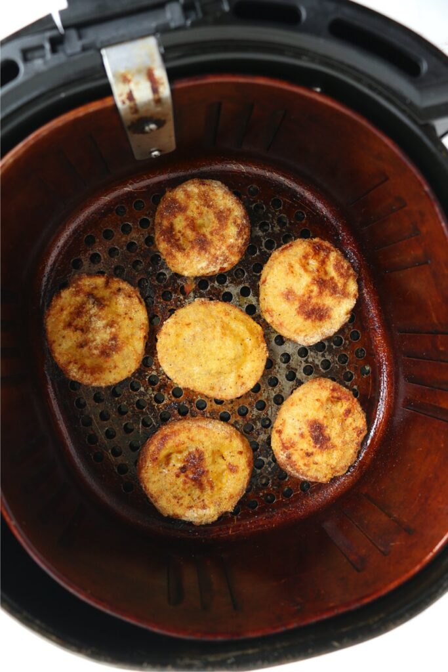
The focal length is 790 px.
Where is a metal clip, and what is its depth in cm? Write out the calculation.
Position in the image: (142, 95)
Edges: (128, 42), (158, 156)
Span in the image = sqrt((158 - 128)^2 + (156 - 42)^2) = 118 px
Real span: about 5.2 cm
Distance from the camera = focal length * real span / span in the image = 790 * 5.2 / 118 = 34.8 cm
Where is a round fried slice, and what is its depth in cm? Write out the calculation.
Position in the image: (195, 469)
Edges: (140, 480), (251, 457)
Span in the image = sqrt((251 - 140)^2 + (480 - 457)^2) = 113 px
Real span: about 6.1 cm
Distance from the camera = focal length * real span / span in the image = 790 * 6.1 / 113 = 42.6 cm
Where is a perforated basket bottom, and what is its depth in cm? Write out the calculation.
Position in the image: (155, 394)
Edges: (195, 168), (212, 533)
Span in the image = sqrt((212 - 195)^2 + (533 - 168)^2) = 365 px
Real span: about 20.2 cm
Distance from the camera = focal length * real span / span in the image = 790 * 20.2 / 365 = 43.7 cm
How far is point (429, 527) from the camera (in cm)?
39.5
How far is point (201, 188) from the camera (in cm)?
42.3
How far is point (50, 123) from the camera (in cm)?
35.5
